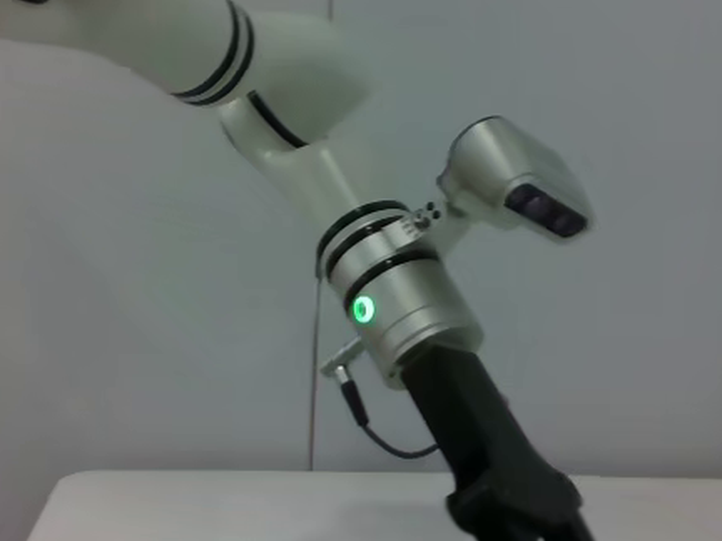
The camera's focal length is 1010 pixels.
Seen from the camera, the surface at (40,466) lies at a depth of 783 millimetres.
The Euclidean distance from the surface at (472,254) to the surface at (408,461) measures 172 millimetres.
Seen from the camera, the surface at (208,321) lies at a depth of 771 millimetres.
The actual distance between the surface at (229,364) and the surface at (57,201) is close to 177 millimetres.
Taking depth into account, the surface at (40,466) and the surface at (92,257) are 170 millimetres apart.
